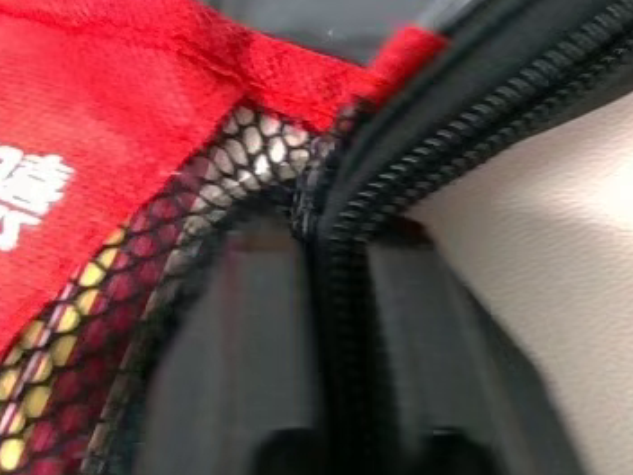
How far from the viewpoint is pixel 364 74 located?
0.088m

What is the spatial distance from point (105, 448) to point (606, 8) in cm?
7.7

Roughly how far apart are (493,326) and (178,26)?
6.1 centimetres

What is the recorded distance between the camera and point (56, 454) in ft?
0.279

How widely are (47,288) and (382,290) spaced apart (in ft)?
0.152

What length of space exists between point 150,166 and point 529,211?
5.1cm

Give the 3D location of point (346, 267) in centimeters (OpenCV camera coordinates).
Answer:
(0.3, 0.3, 7.8)

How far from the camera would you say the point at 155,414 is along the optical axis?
6.3cm

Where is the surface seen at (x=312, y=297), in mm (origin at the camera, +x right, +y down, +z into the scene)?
(-1, 6, 72)

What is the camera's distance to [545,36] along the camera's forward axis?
8.0 centimetres

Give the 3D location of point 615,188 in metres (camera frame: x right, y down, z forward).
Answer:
(0.039, -0.007, 0.097)

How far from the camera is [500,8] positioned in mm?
82

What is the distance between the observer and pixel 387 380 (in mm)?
66

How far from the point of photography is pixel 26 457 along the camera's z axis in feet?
0.281

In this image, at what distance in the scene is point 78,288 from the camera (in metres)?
0.091

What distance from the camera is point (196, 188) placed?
0.095m

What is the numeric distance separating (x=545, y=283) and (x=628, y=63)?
2.9 cm

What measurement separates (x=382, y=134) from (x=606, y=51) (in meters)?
0.029
